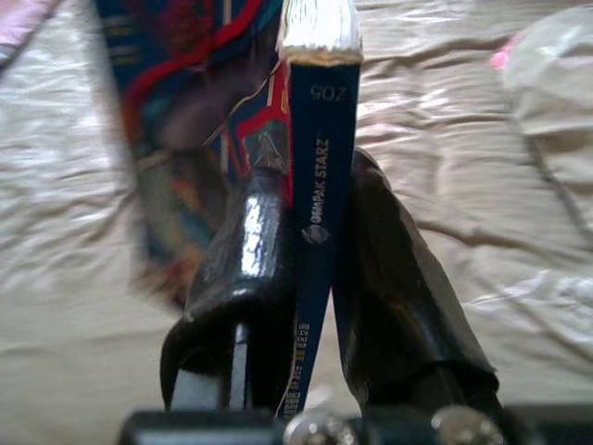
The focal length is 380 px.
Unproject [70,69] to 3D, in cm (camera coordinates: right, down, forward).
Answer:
(-43.9, -29.3, 72.5)

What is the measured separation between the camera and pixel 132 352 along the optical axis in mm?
378

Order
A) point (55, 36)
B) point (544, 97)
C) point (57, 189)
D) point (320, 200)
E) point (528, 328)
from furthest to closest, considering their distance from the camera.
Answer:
point (55, 36) > point (57, 189) > point (544, 97) > point (528, 328) > point (320, 200)

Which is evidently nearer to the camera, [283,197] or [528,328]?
[283,197]

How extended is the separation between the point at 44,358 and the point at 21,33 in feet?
2.414

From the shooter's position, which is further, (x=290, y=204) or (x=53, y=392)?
(x=53, y=392)

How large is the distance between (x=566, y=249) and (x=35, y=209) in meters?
0.656

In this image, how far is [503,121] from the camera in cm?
50.9

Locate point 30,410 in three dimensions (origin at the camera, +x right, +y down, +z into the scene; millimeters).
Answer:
(-254, 185, 357)

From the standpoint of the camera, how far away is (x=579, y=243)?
0.381 metres

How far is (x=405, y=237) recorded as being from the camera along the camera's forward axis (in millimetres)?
64

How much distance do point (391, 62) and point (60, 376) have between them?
0.630 meters

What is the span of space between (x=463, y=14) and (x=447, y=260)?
522mm

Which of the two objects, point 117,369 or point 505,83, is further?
point 505,83

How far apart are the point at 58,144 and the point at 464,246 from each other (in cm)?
61.4

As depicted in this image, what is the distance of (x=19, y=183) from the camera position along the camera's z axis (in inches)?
21.57

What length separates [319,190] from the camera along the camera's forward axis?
64 millimetres

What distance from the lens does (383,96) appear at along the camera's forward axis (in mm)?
574

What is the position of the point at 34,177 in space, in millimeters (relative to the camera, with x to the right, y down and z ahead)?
(-388, -62, 552)

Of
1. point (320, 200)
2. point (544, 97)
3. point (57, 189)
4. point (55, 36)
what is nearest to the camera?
point (320, 200)

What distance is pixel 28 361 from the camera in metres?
0.385

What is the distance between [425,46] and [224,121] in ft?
1.966

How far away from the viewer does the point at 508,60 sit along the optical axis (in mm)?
509
